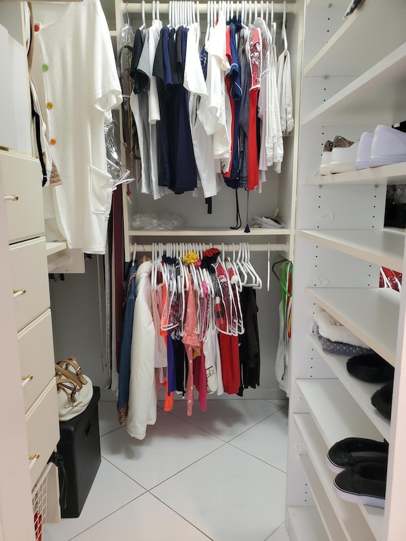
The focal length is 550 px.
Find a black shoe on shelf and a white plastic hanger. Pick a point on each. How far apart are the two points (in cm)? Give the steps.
Black shoe on shelf: at (356, 453), depth ≈ 206.2 cm
White plastic hanger: at (268, 268), depth ≈ 337.5 cm
Offset across the image ≈ 71.6 cm
Depth offset = 337.5 − 206.2 = 131.3 cm
Straight-line distance = √(offset across the image² + depth offset²) = √(71.6² + 131.3²) = 149.6 cm
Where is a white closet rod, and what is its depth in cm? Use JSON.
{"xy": [225, 245], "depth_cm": 341.4}
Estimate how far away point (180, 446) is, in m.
3.350
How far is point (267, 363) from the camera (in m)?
3.955
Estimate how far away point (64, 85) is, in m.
2.752
